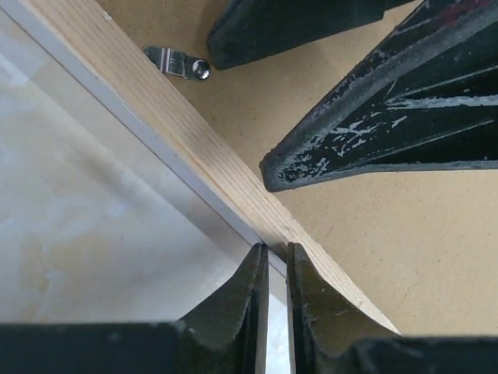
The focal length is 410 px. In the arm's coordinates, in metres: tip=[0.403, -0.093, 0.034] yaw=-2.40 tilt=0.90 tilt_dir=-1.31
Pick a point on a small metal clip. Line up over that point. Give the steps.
Small metal clip: at (175, 63)
Going straight down, the gripper lands at: (277, 254)
Error right in the image ≈ -0.034 m
Error up in the image ≈ 0.066 m
Image right, in the arm's axes = (cos(yaw), sin(yaw)) = (cos(-2.40), sin(-2.40)) = (-0.737, -0.675)
Image up, in the arm's axes = (-sin(yaw), cos(yaw)) = (0.675, -0.737)
Move = error right × image right + error up × image up = -0.034 × (-0.737, -0.675) + 0.066 × (0.675, -0.737) = (0.070, -0.026) m
Target = tip + move = (0.403, -0.093) + (0.070, -0.026) = (0.473, -0.119) m
Distance to move = √(0.070² + (-0.026)²) = 0.075 m
Lined up to begin with (within 0.02 m)? 0.075 ≥ 0.02, so no
